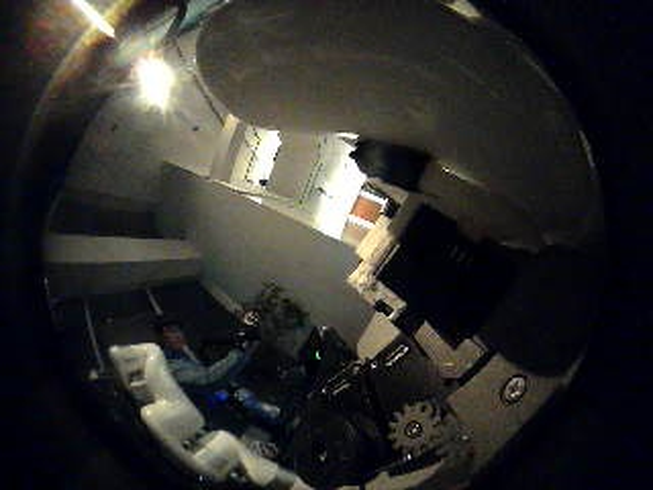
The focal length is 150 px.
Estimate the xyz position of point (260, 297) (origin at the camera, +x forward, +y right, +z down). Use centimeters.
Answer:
(199.9, -91.8, 78.2)

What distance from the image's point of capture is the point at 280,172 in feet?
9.37

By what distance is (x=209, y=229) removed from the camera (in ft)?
7.02

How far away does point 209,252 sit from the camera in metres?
2.22

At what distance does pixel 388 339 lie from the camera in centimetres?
46.3

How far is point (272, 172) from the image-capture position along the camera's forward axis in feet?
9.45

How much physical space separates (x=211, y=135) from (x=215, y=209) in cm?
217.1

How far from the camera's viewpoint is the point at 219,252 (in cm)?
214.6

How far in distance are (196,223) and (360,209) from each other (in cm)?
322.3

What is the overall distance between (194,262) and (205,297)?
2.074ft

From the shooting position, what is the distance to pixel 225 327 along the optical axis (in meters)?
1.88

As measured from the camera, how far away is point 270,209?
1.80 metres

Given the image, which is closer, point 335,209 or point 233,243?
point 233,243

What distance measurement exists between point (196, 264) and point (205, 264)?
15.2 cm

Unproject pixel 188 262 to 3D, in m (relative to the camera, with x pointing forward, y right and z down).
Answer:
(2.050, -2.320, 0.353)

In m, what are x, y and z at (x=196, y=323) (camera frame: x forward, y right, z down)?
(1.642, -1.875, 1.198)

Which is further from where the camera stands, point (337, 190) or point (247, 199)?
point (337, 190)

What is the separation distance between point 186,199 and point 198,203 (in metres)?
0.49

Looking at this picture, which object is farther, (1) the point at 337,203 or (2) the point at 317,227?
(1) the point at 337,203

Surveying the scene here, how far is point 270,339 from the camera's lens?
6.762 ft

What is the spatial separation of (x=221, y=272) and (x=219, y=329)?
2.983ft
